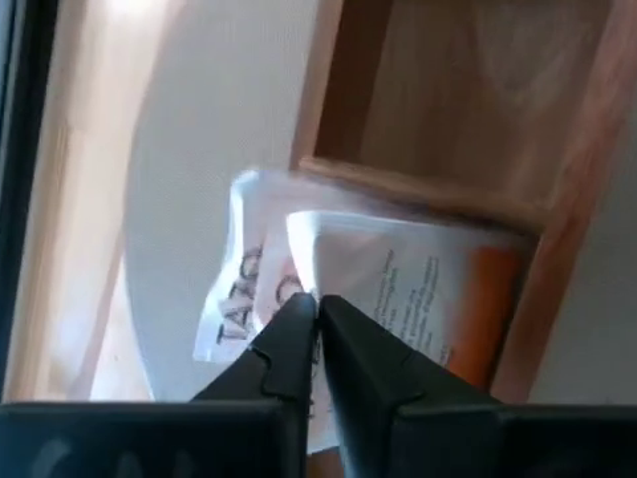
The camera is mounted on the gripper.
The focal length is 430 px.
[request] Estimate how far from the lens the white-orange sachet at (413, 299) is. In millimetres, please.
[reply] 115
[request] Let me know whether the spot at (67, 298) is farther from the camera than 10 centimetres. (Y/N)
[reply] Y
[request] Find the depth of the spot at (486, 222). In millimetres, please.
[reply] 124
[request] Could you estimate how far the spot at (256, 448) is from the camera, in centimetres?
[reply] 3.5
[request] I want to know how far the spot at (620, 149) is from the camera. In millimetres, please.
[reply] 137
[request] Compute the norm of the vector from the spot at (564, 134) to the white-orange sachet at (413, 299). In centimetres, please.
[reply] 7.6
